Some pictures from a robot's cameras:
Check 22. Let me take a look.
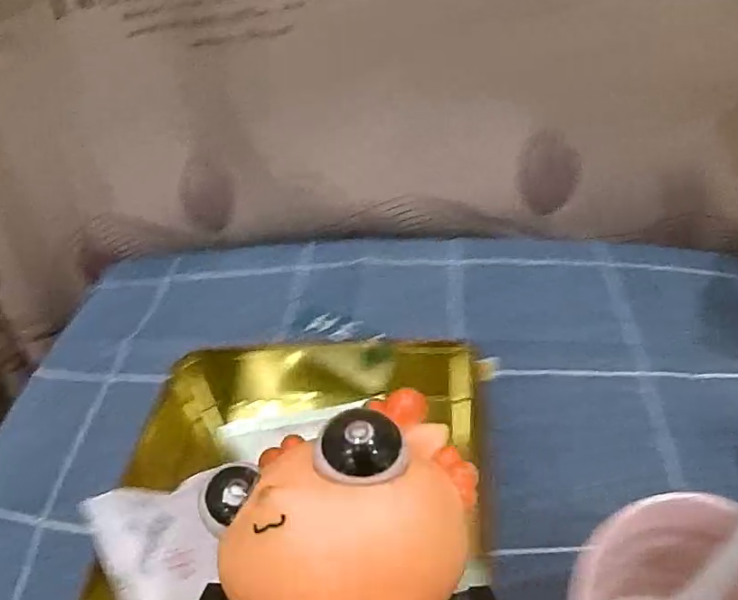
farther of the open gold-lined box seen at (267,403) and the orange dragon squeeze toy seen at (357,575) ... The open gold-lined box
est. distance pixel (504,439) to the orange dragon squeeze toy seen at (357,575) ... 24 centimeters
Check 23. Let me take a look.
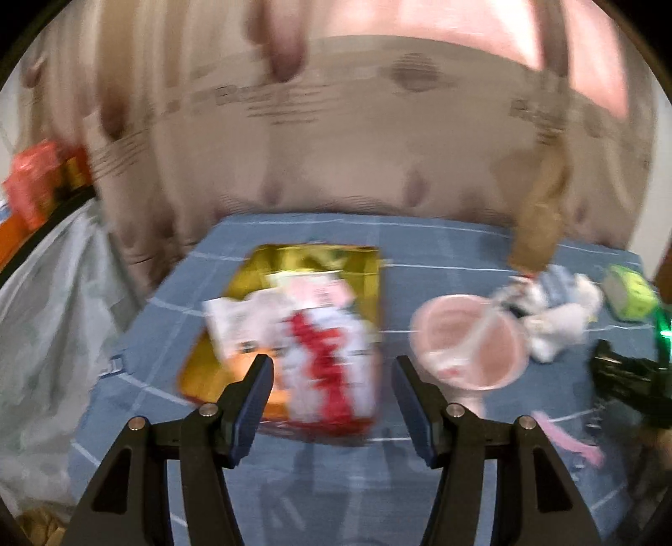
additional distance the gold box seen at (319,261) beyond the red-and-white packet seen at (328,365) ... 18 centimeters
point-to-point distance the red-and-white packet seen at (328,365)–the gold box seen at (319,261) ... 20 centimeters
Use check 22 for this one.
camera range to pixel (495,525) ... 26 centimeters
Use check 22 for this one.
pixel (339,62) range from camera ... 41 centimeters
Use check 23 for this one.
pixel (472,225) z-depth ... 46 centimeters
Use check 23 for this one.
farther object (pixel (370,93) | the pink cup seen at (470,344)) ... Pixel (370,93)
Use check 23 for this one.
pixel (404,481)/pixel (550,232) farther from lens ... Pixel (550,232)
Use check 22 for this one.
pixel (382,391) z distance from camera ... 33 centimeters
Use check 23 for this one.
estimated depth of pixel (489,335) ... 20 centimeters
